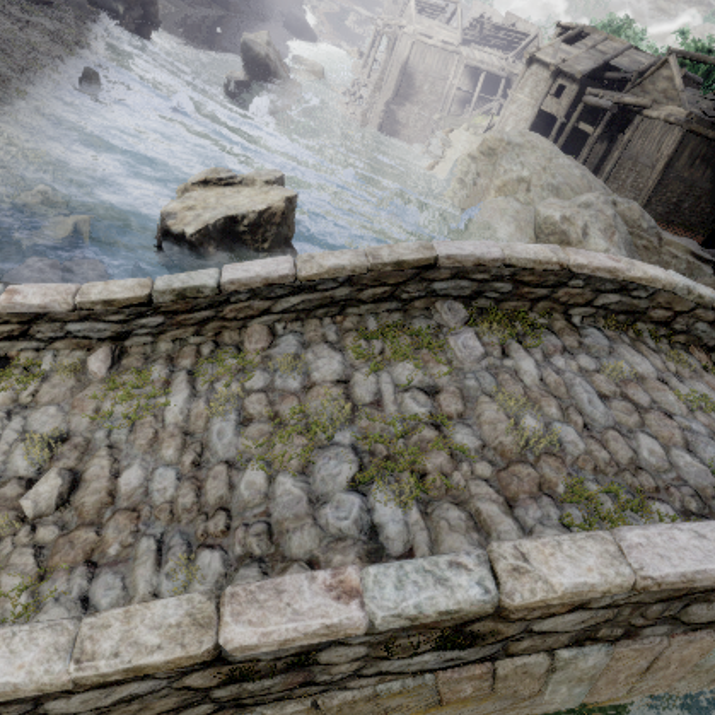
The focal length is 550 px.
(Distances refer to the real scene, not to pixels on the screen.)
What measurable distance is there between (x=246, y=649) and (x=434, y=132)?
50020mm

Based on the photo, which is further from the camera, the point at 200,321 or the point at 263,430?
the point at 200,321

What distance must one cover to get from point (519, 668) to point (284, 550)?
5.58 ft

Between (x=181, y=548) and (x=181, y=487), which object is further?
(x=181, y=487)

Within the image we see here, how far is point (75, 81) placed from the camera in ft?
68.3

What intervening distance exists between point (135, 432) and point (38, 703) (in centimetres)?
240

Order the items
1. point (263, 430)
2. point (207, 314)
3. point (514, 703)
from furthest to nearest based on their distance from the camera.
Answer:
1. point (207, 314)
2. point (263, 430)
3. point (514, 703)

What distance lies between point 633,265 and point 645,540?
4.11 metres

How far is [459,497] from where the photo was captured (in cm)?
397

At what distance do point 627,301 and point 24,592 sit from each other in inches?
252

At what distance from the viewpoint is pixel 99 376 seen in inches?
218

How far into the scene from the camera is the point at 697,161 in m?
32.4

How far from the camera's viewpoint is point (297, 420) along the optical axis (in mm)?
4716

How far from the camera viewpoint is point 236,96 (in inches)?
1373

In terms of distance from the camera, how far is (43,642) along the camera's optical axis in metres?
2.70

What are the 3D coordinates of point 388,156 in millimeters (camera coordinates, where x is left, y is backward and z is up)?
(-2075, -36866, 12778)

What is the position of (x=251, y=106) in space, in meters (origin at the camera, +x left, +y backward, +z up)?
(5.71, -31.88, 13.51)

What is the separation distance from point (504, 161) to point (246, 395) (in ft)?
102

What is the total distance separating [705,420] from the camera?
17.2ft

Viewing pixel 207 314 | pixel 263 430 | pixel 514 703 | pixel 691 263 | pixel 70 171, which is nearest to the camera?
pixel 514 703

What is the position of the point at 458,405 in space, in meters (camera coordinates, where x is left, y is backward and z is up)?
(-0.90, -4.80, -0.44)

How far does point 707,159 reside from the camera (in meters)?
32.4
